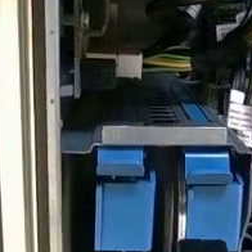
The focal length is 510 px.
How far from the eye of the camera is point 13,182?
352 mm

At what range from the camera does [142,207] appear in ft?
0.609

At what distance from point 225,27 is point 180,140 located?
100mm

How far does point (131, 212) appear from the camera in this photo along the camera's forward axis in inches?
7.31

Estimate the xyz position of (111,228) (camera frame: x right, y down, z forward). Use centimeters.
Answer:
(-0.5, 3.7, 18.7)

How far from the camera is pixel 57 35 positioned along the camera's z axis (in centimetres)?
15.7

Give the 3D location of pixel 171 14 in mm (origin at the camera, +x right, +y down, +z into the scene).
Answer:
(28, -67, 300)

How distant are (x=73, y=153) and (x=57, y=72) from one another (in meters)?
0.034

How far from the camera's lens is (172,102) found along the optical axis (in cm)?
23.7

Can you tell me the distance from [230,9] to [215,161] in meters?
0.152

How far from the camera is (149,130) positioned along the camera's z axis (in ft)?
0.589

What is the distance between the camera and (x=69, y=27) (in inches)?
7.18

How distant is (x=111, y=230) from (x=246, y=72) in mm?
121

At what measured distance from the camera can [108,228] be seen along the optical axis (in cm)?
18.6

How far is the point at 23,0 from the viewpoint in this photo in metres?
0.324

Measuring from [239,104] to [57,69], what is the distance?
0.127m

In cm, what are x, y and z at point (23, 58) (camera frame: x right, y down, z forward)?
(-6.6, -4.4, 33.3)
